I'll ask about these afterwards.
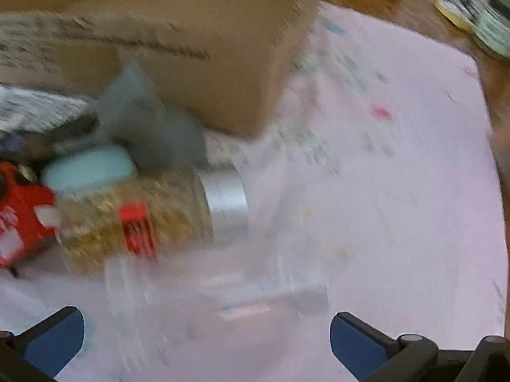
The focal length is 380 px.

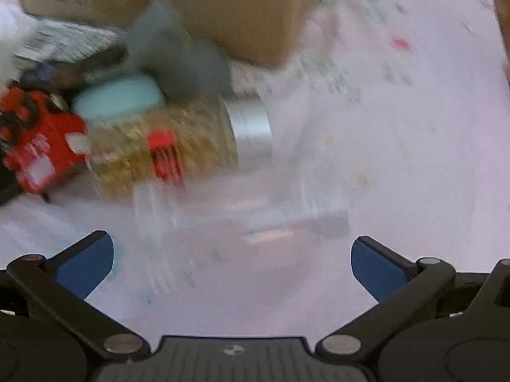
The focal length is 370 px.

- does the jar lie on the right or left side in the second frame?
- left
